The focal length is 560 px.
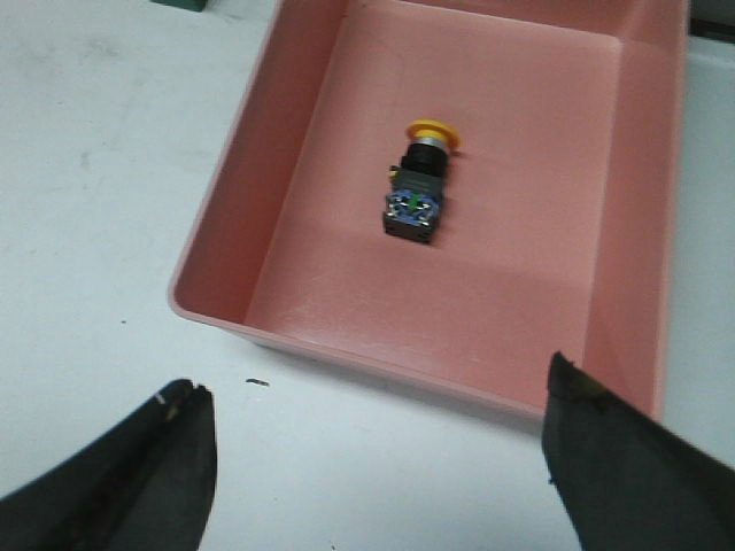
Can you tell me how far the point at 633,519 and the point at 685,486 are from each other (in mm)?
13

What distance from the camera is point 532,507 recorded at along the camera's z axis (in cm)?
33.4

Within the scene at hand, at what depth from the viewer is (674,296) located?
1.221 feet

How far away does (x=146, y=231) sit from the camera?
40.9 cm

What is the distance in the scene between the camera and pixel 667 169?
298 millimetres

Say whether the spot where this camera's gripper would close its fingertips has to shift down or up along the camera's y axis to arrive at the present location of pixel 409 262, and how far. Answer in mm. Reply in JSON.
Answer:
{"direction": "up", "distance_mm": 32}

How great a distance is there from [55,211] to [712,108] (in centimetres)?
48.9

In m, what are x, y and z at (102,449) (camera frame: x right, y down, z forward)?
(-0.039, 0.028, 0.085)

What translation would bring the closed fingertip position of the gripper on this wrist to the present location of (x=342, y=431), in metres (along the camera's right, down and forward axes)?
(-0.016, 0.074, 0.238)

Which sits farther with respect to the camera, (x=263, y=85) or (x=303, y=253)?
(x=303, y=253)

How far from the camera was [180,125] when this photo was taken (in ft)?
1.437

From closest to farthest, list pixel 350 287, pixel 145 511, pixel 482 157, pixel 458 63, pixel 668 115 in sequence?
pixel 145 511
pixel 668 115
pixel 350 287
pixel 482 157
pixel 458 63

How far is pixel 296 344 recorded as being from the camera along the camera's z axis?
27.1 centimetres

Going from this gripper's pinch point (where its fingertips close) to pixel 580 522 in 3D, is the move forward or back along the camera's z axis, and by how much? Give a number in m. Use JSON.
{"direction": "back", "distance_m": 0.017}

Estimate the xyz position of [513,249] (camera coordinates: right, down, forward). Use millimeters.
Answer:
(102, -9, 386)

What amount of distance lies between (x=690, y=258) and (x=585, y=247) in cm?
6.9

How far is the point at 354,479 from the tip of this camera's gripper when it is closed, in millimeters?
249

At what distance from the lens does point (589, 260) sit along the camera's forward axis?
1.248 feet

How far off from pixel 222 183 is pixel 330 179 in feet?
0.378

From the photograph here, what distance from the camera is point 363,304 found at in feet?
1.238

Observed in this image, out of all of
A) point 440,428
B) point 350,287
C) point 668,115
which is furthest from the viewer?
point 350,287

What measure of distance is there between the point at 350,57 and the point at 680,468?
41.9 centimetres

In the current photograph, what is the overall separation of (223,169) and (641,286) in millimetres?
230

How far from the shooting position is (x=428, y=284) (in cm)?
38.0

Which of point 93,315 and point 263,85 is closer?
point 263,85

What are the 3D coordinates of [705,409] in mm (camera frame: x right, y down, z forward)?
(208, 90, 348)

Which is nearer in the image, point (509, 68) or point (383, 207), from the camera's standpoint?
point (383, 207)
